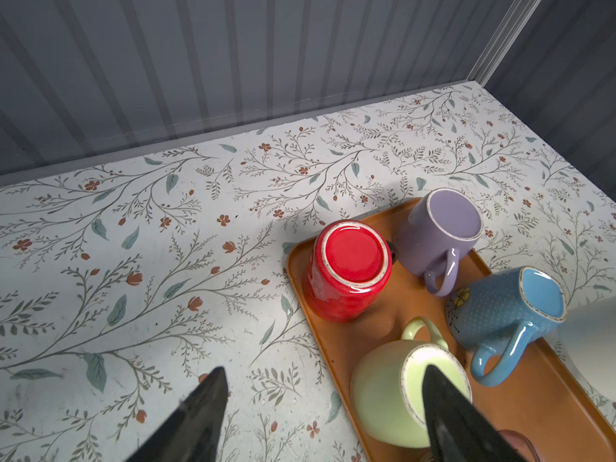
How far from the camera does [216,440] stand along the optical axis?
0.287 feet

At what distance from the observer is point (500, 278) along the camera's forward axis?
26.7cm

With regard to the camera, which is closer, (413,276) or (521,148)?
(413,276)

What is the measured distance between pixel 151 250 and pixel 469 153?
0.568 m

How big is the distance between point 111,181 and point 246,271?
0.220 metres

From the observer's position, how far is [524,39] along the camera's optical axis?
583mm

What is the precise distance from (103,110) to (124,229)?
164 millimetres

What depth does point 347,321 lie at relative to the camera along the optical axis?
1.015 feet

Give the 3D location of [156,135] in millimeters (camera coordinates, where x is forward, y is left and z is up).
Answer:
(437, 241, 142)

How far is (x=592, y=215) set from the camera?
1.535 ft

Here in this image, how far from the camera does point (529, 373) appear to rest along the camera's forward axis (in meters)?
0.306

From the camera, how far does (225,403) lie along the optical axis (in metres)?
0.095

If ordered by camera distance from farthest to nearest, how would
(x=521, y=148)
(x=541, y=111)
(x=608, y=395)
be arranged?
(x=541, y=111) > (x=521, y=148) > (x=608, y=395)

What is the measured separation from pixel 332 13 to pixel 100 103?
35.5cm

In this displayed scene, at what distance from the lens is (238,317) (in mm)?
304

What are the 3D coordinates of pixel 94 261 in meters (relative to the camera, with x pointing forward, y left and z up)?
(0.316, 0.241, -0.033)

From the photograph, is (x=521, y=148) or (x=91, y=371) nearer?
(x=91, y=371)

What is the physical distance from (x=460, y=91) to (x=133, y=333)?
0.773 metres

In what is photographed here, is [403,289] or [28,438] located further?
[403,289]

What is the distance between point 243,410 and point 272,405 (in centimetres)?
2.8

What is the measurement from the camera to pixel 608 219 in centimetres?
46.7

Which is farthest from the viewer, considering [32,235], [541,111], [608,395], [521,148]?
[541,111]

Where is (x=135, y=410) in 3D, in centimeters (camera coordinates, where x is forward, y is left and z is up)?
(25.3, 15.8, -15.5)
